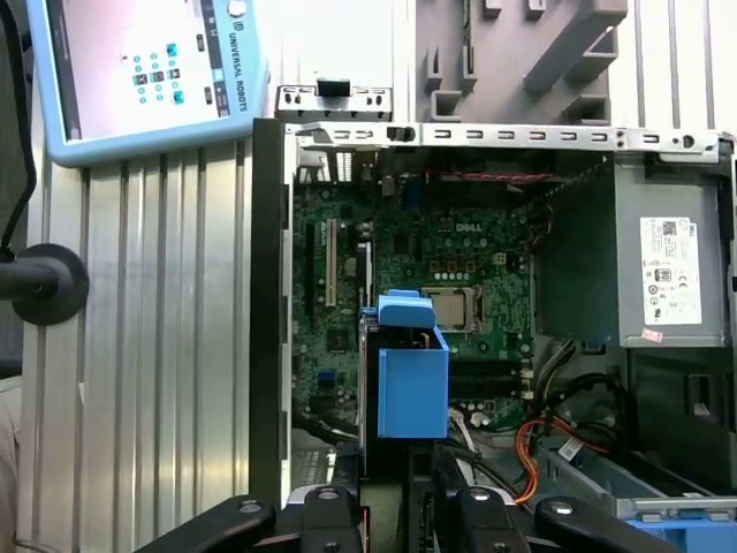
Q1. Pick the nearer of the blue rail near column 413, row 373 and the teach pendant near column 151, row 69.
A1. blue rail

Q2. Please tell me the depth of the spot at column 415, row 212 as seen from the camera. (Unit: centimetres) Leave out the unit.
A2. 46.3

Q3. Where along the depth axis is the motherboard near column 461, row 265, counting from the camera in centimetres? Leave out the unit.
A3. 46.1

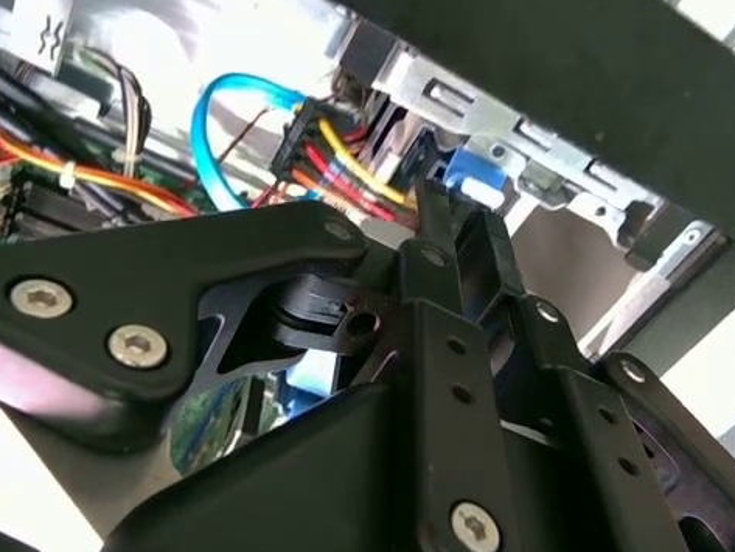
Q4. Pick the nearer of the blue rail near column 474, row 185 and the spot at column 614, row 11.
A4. spot at column 614, row 11

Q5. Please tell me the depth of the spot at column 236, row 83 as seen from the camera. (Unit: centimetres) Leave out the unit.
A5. 19.3

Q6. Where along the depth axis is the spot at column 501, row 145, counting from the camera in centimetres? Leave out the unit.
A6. 16.0

